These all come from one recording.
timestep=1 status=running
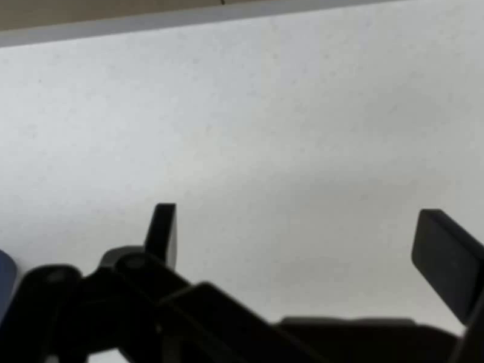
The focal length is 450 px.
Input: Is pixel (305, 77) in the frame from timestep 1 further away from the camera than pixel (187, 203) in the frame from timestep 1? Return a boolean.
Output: False
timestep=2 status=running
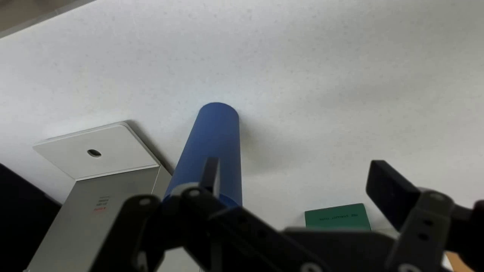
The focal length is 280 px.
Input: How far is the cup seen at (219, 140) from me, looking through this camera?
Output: 12.5 in
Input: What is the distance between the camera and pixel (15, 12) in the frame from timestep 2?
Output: 12.3 in
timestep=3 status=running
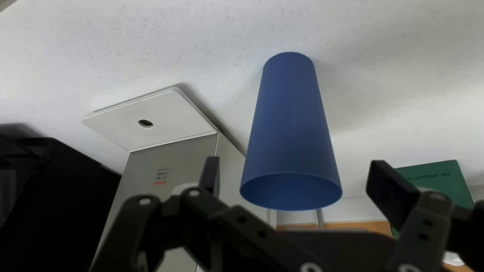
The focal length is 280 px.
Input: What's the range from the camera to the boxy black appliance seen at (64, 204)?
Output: 19.7 in
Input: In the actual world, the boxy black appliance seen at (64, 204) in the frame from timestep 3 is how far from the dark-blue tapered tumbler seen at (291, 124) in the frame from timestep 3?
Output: 18.5 in
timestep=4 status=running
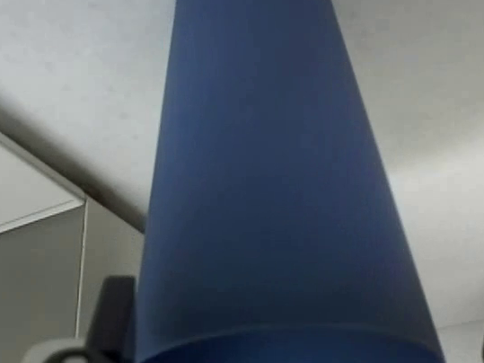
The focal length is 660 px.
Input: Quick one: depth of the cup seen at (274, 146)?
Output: 6.9 in
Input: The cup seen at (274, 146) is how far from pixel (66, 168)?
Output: 7.9 in
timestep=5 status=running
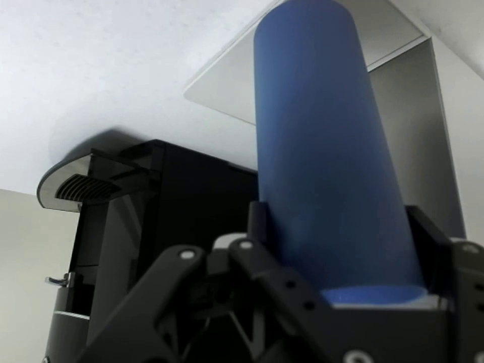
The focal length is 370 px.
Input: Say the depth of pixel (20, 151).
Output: 20.2 in
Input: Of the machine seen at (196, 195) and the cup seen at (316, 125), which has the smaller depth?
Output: The cup
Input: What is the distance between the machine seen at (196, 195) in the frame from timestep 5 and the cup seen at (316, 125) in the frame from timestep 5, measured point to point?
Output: 13.1 in
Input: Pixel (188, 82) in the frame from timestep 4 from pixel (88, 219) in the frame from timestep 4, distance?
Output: 6.1 in
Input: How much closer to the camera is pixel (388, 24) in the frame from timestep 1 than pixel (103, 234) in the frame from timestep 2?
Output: 3.7 in
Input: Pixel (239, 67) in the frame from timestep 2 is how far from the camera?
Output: 13.3 in
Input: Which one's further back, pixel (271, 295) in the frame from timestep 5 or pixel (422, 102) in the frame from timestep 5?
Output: Pixel (422, 102) in the frame from timestep 5
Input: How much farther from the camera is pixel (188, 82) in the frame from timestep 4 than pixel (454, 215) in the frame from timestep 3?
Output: 3.7 in
